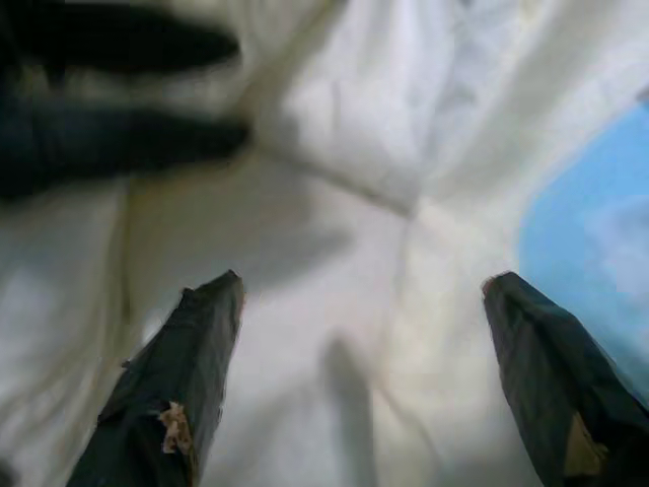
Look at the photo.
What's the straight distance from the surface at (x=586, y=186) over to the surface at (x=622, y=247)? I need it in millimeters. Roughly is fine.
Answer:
approx 25 millimeters
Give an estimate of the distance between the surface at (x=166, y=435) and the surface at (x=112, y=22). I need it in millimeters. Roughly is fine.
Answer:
I'd say 135 millimeters.
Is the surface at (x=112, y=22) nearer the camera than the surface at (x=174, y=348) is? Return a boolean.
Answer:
false
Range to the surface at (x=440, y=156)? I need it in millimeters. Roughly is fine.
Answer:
174 millimeters or so.
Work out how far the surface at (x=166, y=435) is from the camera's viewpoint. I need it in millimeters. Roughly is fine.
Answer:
I'd estimate 64 millimeters.
